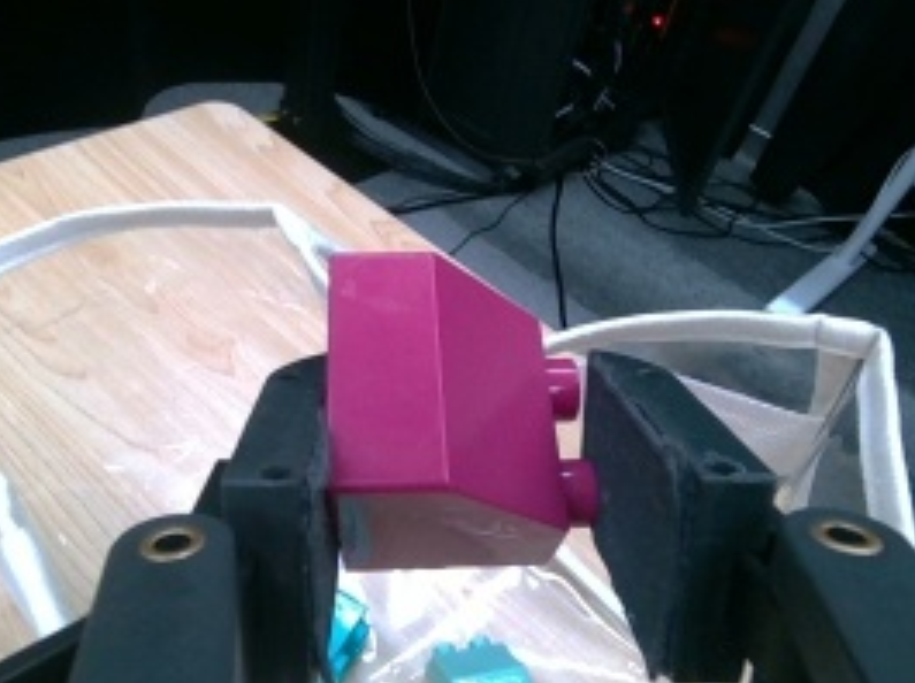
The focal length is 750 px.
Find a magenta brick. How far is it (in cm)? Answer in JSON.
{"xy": [443, 412], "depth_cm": 8.6}
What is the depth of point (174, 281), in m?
0.455
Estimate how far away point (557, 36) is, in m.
1.482
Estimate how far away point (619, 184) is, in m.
1.945
